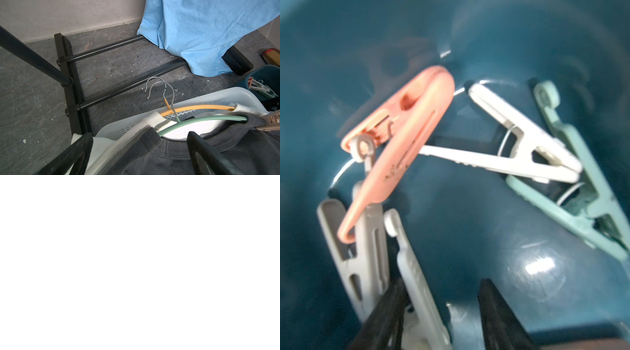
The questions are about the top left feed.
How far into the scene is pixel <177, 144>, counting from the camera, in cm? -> 17.1 centimetres
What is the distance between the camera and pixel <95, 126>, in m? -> 0.270 metres
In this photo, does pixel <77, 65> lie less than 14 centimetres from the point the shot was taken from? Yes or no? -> No
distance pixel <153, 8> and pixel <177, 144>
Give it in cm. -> 36.7 centimetres
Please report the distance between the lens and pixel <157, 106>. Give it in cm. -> 29.9 centimetres
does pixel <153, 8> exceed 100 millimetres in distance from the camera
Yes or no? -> Yes
